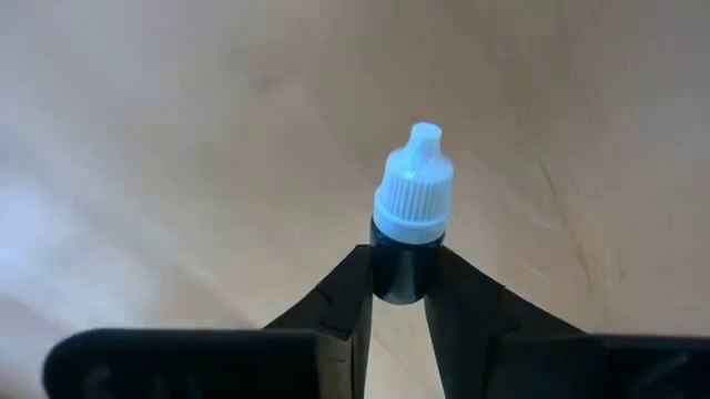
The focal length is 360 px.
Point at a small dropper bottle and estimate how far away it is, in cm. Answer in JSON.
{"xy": [413, 194], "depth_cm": 7.8}
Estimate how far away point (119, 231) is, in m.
0.136
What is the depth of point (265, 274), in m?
0.145
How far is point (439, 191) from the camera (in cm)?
7.9
